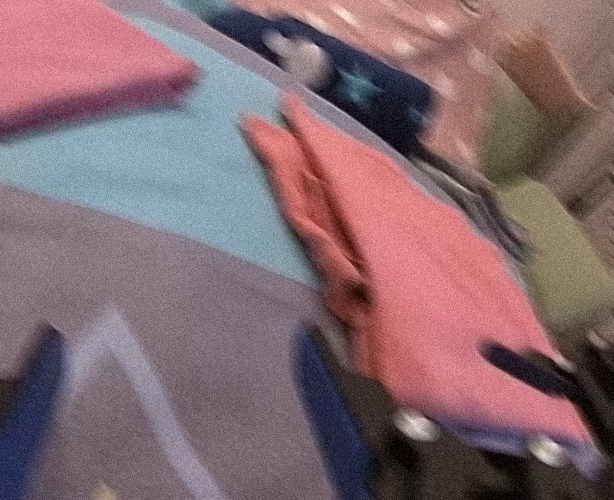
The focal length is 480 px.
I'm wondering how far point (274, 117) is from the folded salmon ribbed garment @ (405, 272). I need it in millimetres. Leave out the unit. 154
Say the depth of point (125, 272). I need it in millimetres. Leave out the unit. 168
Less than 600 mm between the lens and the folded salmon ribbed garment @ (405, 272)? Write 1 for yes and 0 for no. 1
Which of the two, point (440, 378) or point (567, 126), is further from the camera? point (567, 126)
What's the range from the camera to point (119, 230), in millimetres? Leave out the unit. 181
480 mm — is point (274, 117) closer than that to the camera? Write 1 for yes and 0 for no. 1
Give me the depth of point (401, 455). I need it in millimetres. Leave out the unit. 80
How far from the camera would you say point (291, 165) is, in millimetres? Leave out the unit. 298
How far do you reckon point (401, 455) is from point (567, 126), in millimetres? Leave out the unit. 1873
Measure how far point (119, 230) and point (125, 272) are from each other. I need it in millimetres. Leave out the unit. 22
